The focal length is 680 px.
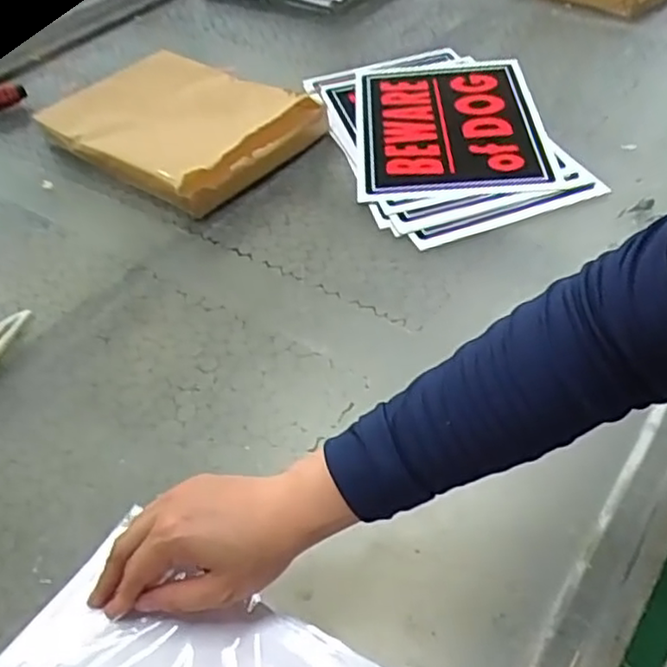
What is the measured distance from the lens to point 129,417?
0.628m

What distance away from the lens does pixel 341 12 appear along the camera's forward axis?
1.233 metres

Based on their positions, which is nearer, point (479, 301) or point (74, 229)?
point (479, 301)

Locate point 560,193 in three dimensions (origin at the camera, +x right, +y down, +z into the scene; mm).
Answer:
(271, -167, 811)

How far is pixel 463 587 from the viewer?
0.499m

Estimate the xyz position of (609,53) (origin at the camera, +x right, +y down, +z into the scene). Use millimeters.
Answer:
(426, -432, 1047)

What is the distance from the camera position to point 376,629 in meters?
0.478

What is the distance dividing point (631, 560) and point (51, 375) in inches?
21.66

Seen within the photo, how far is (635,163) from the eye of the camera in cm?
84.3

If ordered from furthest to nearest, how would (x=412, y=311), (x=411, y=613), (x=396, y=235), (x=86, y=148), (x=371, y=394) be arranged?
(x=86, y=148) → (x=396, y=235) → (x=412, y=311) → (x=371, y=394) → (x=411, y=613)

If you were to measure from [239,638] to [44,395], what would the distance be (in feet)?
1.143

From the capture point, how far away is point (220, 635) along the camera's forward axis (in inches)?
17.20

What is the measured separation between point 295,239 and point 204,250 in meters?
0.108

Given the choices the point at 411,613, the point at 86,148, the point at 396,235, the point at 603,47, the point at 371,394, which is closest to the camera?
the point at 411,613

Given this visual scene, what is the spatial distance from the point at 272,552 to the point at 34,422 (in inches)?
12.97

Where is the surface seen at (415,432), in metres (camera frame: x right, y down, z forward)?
(0.049, 0.060, 0.410)

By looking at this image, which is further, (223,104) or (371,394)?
(223,104)

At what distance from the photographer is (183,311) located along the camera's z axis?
726 mm

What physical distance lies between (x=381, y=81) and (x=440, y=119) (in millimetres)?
152

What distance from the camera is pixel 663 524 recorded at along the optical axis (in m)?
0.516

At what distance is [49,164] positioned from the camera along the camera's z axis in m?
0.970

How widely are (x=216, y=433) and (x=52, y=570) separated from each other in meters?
0.169

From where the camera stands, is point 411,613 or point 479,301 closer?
point 411,613
